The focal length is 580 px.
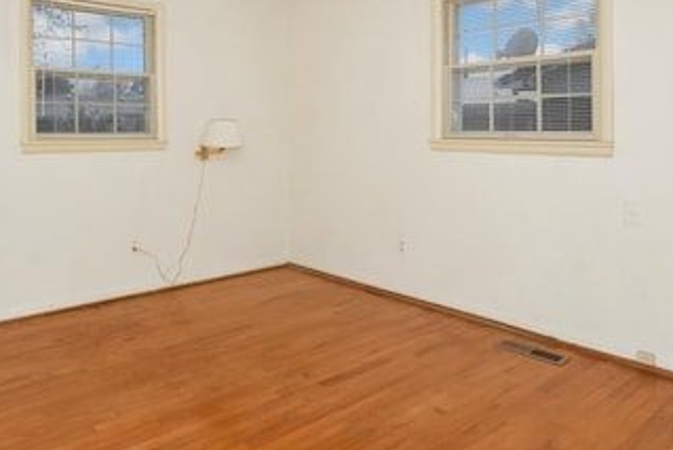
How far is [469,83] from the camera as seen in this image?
14.0 ft

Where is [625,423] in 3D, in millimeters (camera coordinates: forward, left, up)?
(3016, -1226, -841)

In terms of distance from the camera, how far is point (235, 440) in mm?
2553

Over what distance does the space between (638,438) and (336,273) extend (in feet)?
8.80

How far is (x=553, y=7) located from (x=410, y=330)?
222cm

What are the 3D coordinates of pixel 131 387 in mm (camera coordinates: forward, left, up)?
(2934, 1049, -811)

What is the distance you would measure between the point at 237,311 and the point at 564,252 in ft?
7.00

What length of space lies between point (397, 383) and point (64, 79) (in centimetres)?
295

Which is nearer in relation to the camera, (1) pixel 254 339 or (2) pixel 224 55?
(1) pixel 254 339

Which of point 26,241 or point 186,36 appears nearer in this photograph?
point 26,241

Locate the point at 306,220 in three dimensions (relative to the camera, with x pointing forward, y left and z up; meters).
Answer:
(5.40, 0.31, 0.06)

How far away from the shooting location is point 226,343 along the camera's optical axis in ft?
11.9

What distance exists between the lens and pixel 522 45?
397 centimetres

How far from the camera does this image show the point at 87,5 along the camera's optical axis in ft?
12.6

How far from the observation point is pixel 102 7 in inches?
155

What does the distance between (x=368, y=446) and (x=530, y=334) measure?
5.92 feet

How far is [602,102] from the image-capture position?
3.62 m

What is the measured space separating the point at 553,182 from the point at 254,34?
107 inches

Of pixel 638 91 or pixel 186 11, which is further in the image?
pixel 186 11

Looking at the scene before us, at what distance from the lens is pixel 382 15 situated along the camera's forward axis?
14.9ft

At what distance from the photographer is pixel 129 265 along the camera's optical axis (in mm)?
4333
